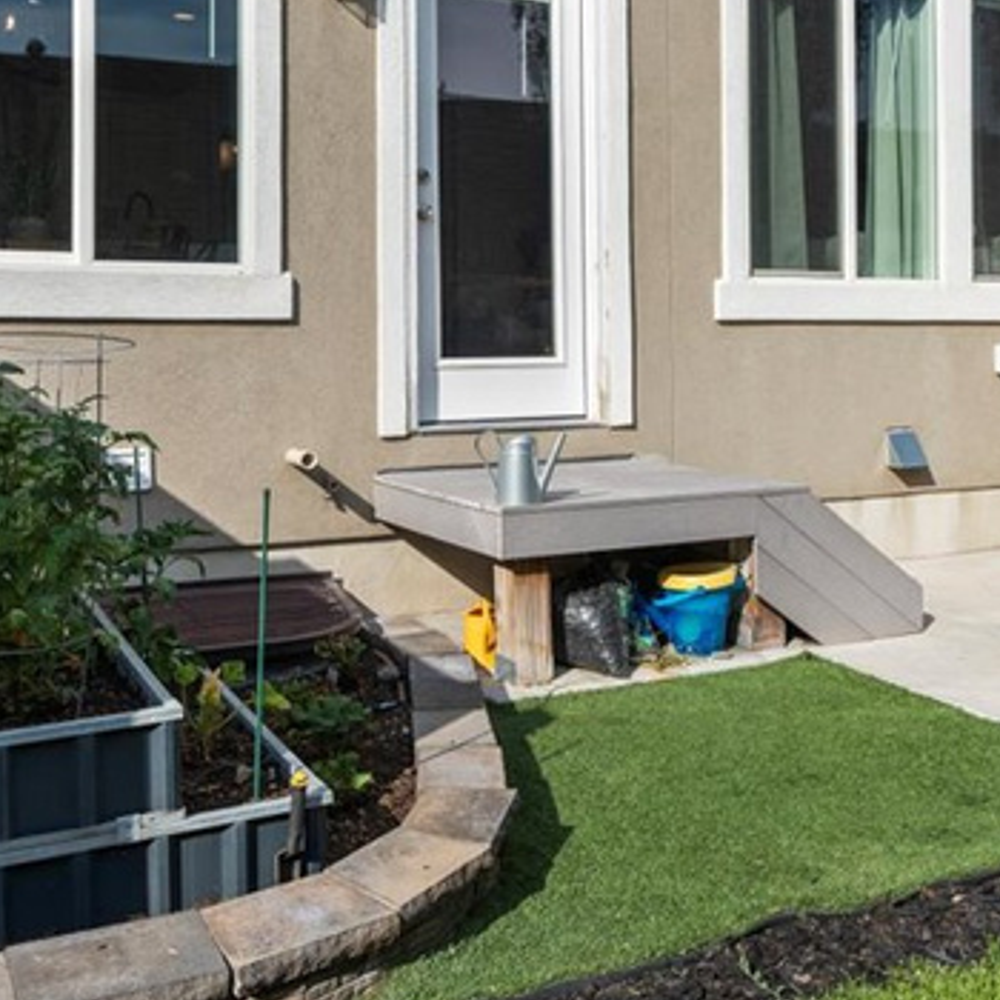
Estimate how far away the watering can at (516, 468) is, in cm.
515.6
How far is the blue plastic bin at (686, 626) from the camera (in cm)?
547.3
